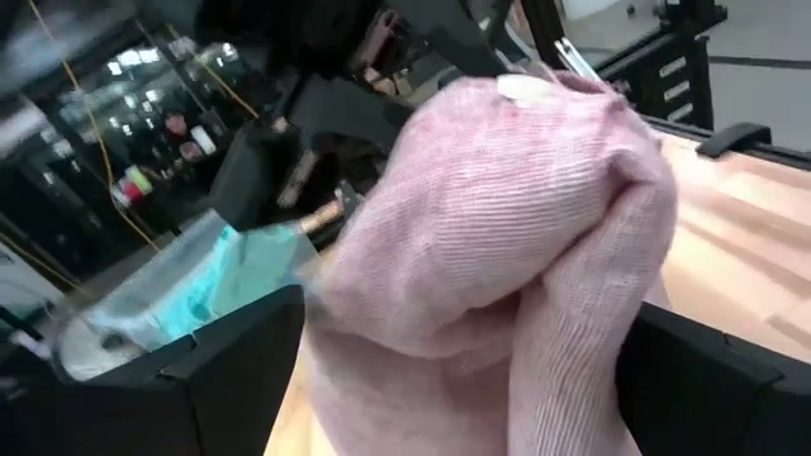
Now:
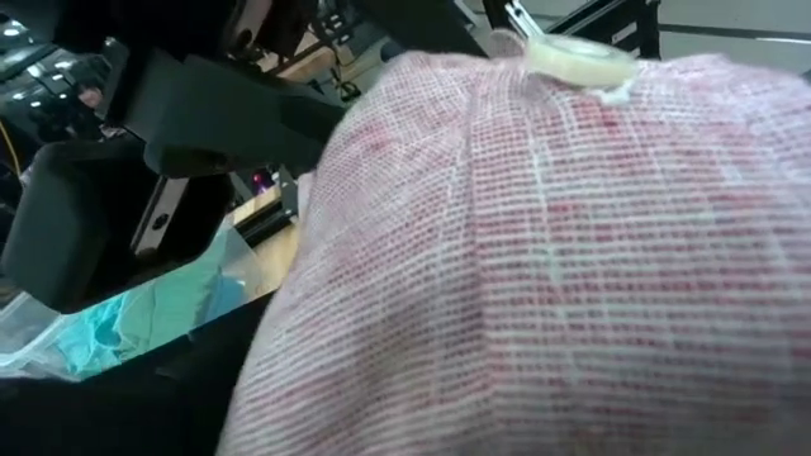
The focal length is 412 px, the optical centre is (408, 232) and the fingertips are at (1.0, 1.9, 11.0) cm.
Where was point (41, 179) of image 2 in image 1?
[243, 148]
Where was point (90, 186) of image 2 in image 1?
[267, 156]
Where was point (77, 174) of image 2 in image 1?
[261, 148]
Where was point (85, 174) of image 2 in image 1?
[265, 148]
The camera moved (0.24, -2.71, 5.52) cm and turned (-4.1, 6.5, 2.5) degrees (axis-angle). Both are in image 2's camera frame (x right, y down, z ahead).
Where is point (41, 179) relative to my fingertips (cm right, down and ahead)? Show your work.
In image 1: (243, 148)
Lens distortion: small
Without the rotation = (243, 148) rotated by (4.1, -6.5, -2.5) degrees = (178, 120)
Shift in x = 178 − 41 = 137 px
Pixels from centre = 178 − 408 = -230 px
Depth = (focal length × move right − pixels from centre × move ahead) ÷ shift = (412 × 0.24 − (-230) × 5.52) ÷ 137 = (98.88 − (-1269.6)) ÷ 137 = 1368.48 ÷ 137 = 10.0 cm
Right of the camera = (x − centre x) × depth ÷ focal length = (41 − 408) × 10.0 ÷ 412 = -8.9 cm
Down from the camera = (y − centre y) × depth ÷ focal length = (179 − 232) × 10.0 ÷ 412 = -1.3 cm
Offset = (right, down, depth) − fingertips = (-8.9, -1.3, 10.0) − (1.0, 1.9, 11.0) = (-9.9, -3.2, -1.0) cm
Between the fingers? no
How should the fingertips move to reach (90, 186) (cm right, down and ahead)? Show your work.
In image 1: (267, 156)
Lens distortion: small
Without the rotation = (267, 156) rotated by (4.1, -6.5, -2.5) degrees = (206, 128)
Shift in x = 206 − 90 = 116 px
Pixels from centre = 206 − 408 = -202 px
Depth = (focal length × move right − pixels from centre × move ahead) ÷ shift = (412 × 0.24 − (-202) × 5.52) ÷ 116 = (98.88 − (-1115.04)) ÷ 116 = 1213.92 ÷ 116 = 10.5 cm
Right of the camera = (x − centre x) × depth ÷ focal length = (90 − 408) × 10.5 ÷ 412 = -8.1 cm
Down from the camera = (y − centre y) × depth ÷ focal length = (186 − 232) × 10.5 ÷ 412 = -1.2 cm
Offset = (right, down, depth) − fingertips = (-8.1, -1.2, 10.5) − (1.0, 1.9, 11.0) = (-9.1, -3.1, -0.5) cm
Between the fingers? no
